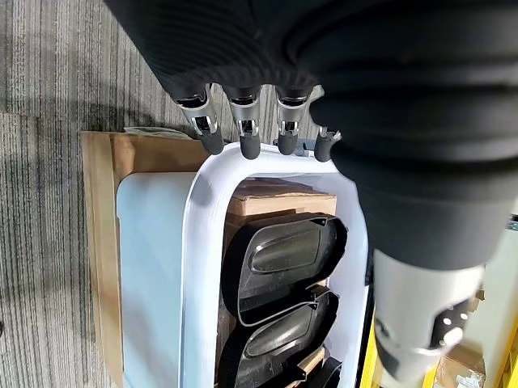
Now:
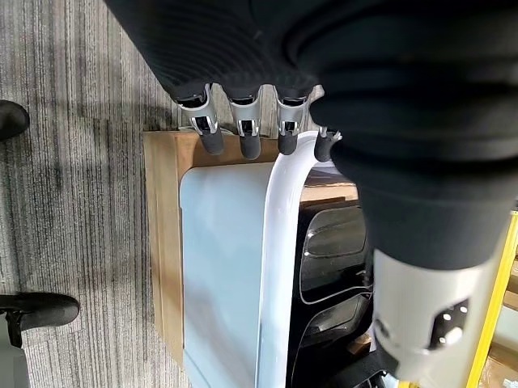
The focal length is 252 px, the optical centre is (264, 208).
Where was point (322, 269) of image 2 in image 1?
[270, 284]
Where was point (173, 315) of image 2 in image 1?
[112, 334]
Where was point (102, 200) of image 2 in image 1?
[30, 207]
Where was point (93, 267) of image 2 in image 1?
[19, 282]
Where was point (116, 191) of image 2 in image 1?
[47, 198]
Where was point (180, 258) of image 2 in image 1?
[117, 273]
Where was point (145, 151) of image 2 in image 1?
[83, 153]
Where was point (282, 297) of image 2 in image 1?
[203, 330]
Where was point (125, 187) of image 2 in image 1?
[58, 192]
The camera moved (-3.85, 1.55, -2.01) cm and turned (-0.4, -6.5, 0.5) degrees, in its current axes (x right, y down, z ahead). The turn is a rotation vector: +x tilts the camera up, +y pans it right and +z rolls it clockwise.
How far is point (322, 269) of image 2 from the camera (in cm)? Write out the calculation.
In image 1: (270, 284)
Lens distortion: small
With the camera's turn undone = (270, 284) rotated by (0.4, 6.5, -0.5) degrees = (299, 283)
Disparity in x = 299 - 322 = -23 px
Pixels from centre = 299 - 264 = 35 px
Depth = (focal length × move right - pixels from centre × move ahead) / disparity = (252 × (-3.85) - 35 × (-2.01)) / (-23) = (-970.2 - (-70.35)) / (-23) = -899.85 / (-23) = 39.1 cm
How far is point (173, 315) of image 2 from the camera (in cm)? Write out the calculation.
In image 1: (112, 334)
Lens distortion: small
With the camera's turn undone = (112, 334) rotated by (0.4, 6.5, -0.5) degrees = (150, 326)
Disparity in x = 150 - 173 = -23 px
Pixels from centre = 150 - 264 = -114 px
Depth = (focal length × move right - pixels from centre × move ahead) / disparity = (252 × (-3.85) - (-114) × (-2.01)) / (-23) = (-970.2 - 229.14) / (-23) = -1199.34 / (-23) = 52.1 cm
